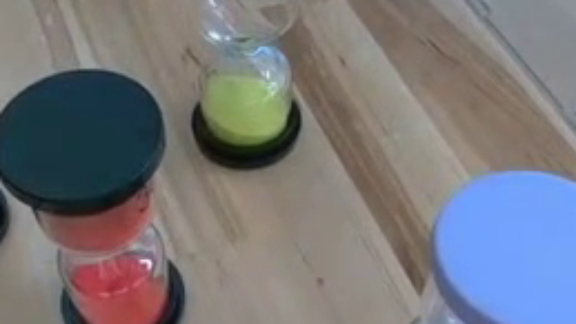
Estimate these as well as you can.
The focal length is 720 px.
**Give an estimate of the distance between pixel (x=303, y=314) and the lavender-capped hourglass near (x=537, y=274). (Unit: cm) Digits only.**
11.2

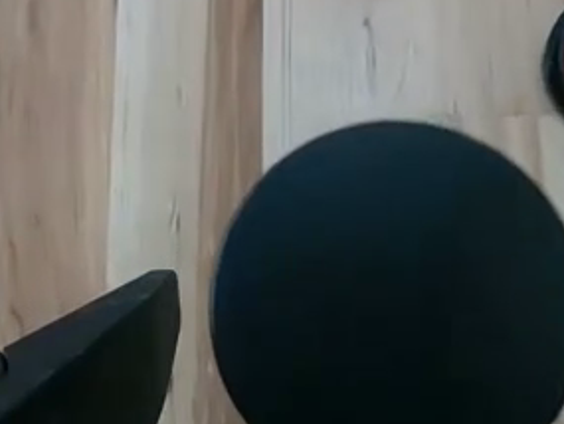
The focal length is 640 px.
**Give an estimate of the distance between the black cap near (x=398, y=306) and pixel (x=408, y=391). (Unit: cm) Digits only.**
1.0

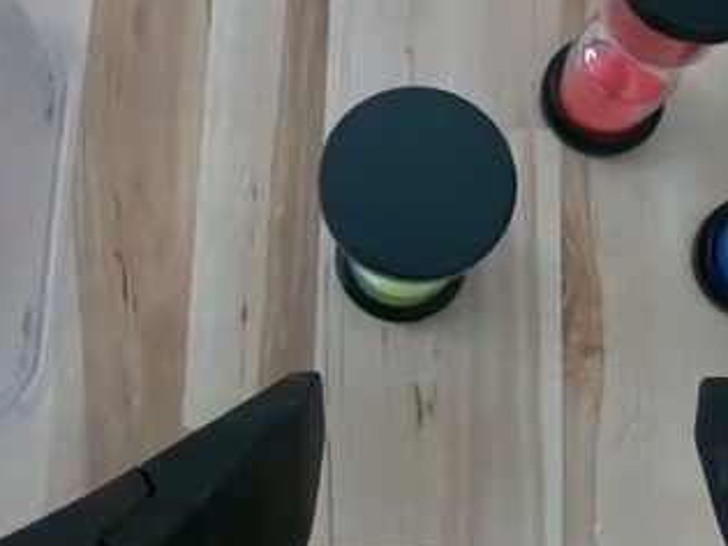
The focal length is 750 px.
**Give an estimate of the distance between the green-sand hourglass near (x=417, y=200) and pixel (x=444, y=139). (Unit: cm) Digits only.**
1.6

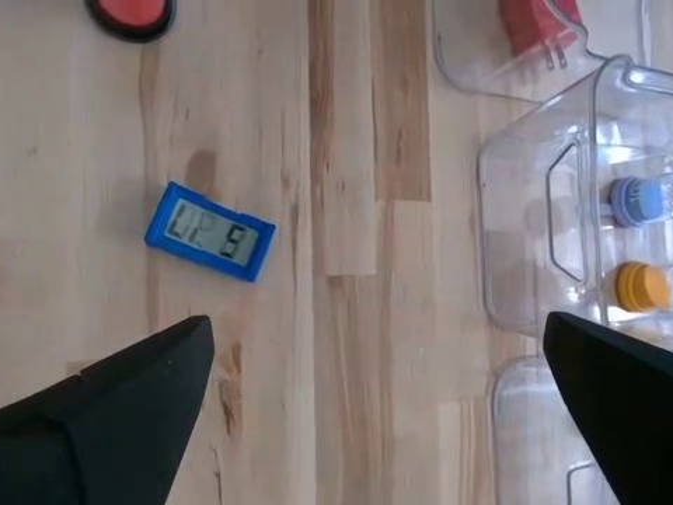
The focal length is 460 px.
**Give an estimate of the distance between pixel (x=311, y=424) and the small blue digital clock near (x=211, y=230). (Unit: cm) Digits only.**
13.1

